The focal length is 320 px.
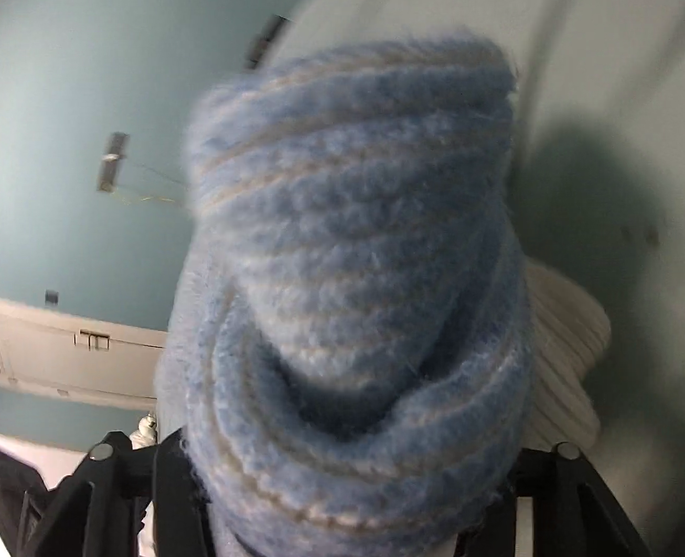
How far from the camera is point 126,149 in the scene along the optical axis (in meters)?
1.389

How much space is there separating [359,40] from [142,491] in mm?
472

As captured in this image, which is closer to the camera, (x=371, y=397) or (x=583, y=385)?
(x=371, y=397)

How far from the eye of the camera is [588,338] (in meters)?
0.111

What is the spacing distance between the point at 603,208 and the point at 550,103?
74mm

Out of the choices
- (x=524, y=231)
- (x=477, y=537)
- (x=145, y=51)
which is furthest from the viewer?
(x=145, y=51)

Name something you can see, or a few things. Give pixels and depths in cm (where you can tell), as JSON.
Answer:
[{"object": "cream ribbed garment", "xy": [565, 346], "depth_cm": 11.9}, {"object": "blue knit", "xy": [355, 299]}, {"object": "bed", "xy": [649, 89]}]

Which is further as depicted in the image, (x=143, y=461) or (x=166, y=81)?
(x=166, y=81)

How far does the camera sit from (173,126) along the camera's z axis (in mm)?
1434

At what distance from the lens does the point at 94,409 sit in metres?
1.908

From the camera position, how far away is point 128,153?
1406 mm

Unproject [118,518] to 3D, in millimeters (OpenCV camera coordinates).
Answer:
(-53, 57, 47)

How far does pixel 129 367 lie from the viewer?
1.932 m

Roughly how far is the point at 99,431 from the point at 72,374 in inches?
23.76

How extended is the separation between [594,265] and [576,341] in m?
0.037

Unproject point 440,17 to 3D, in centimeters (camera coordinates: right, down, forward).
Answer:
(9.7, -25.1, 22.5)

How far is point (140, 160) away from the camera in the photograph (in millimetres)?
1454

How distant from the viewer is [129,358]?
1.911 meters
